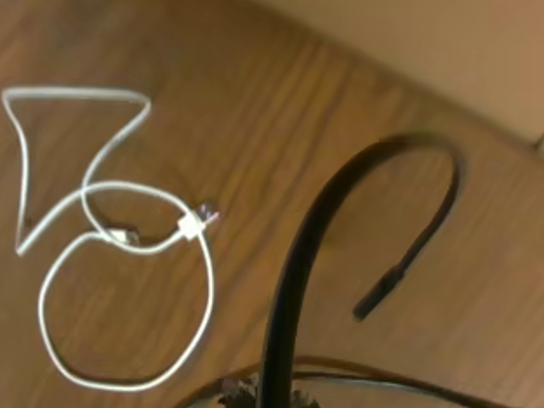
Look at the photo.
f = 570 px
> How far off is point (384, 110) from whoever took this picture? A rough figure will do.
35 cm
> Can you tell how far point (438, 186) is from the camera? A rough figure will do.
33 cm
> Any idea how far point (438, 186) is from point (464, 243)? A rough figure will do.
4 cm
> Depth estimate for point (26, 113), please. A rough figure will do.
41 cm
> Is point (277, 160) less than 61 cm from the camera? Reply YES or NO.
YES
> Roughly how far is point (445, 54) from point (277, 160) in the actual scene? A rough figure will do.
12 cm
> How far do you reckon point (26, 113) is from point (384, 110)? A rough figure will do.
26 cm
